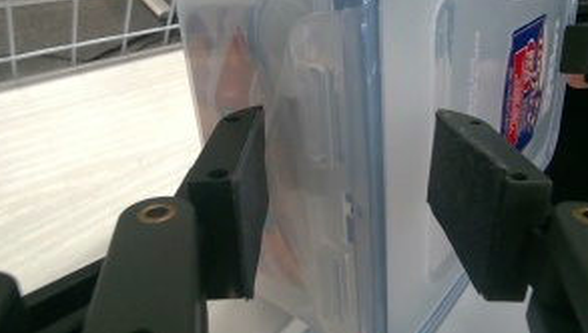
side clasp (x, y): x=318, y=105
